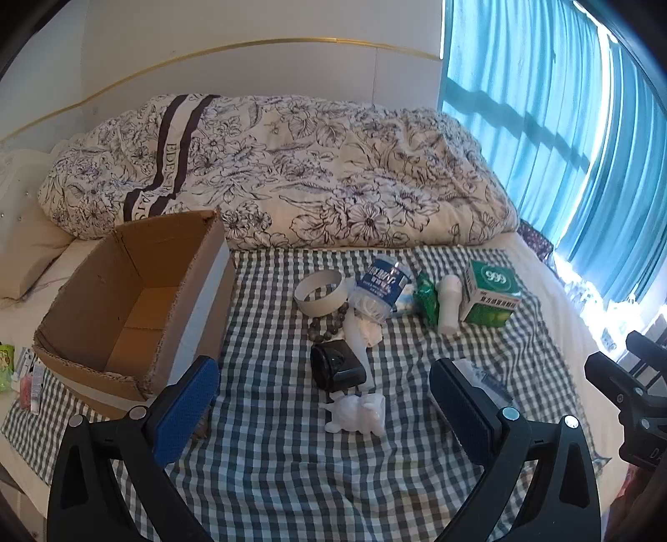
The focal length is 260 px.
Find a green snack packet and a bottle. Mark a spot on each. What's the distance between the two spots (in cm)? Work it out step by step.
Green snack packet: at (425, 294), depth ≈ 37.4 cm
Bottle: at (374, 296), depth ≈ 34.9 cm
Difference in the image plane ≈ 8.7 cm
Depth difference = 37.4 - 34.9 = 2.5 cm
Straight-line distance = √(difference in the image plane² + depth difference²) = √(8.7² + 2.5²) = 9.1 cm
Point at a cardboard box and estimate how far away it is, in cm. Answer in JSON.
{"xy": [492, 292], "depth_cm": 32.8}
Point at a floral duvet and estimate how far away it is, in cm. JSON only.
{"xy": [292, 170], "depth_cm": 58.3}
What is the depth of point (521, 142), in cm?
104.5
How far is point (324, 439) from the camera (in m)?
0.255
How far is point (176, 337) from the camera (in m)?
0.199
